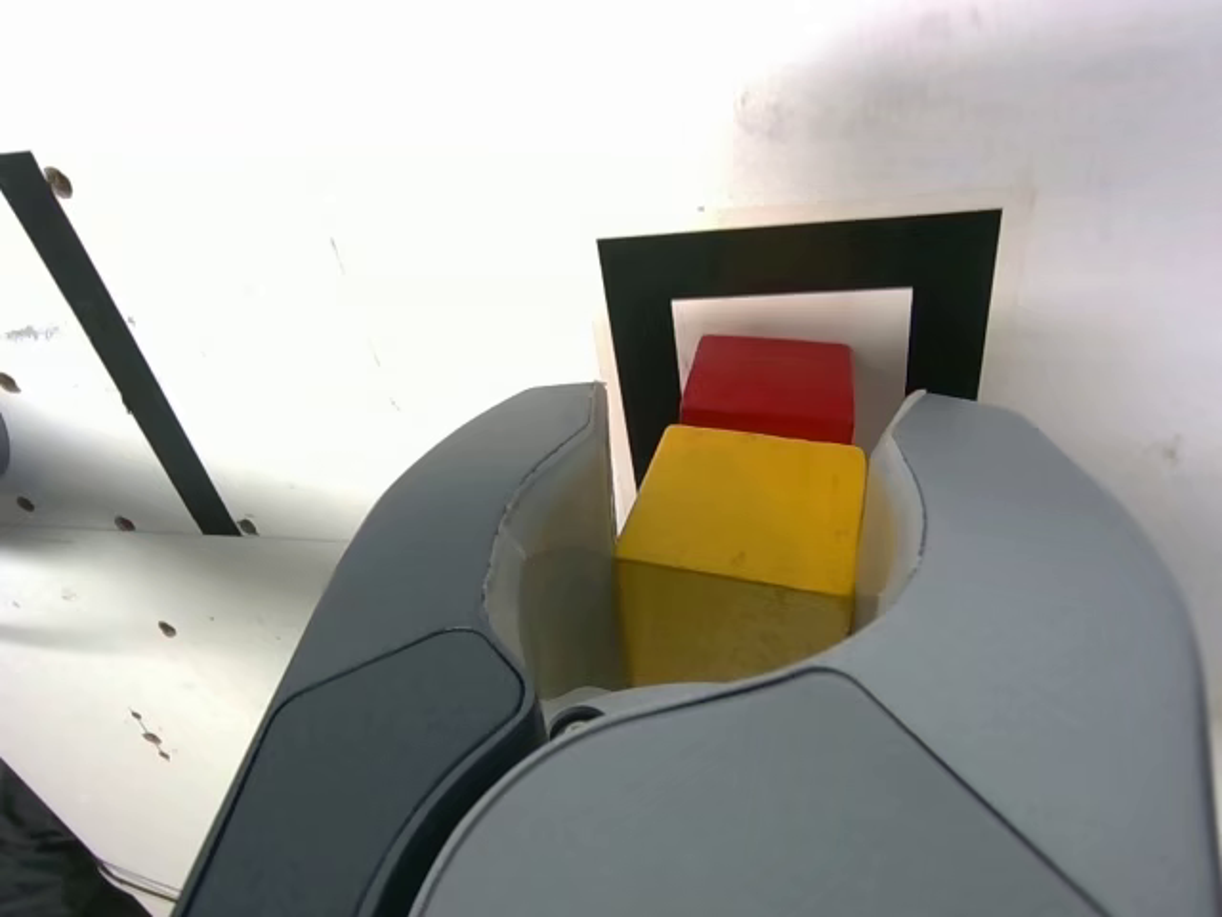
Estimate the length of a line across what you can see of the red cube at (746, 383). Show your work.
True size ≈ 4.0 cm
Opposite edges: (687, 377), (854, 394)
Apparent size = √((854 − 687)² + (394 − 377)²) = 168 px
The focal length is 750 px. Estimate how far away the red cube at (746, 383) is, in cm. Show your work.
Distance = focal length × true size ÷ apparent size = 750 × 4.0 ÷ 168 = 17.9 cm
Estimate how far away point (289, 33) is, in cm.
18.6
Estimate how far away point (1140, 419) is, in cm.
19.0
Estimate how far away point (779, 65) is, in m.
0.164
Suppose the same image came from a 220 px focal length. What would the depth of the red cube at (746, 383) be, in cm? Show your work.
Distance = focal length × true size ÷ apparent size = 220 × 4.0 ÷ 168 = 5.2 cm
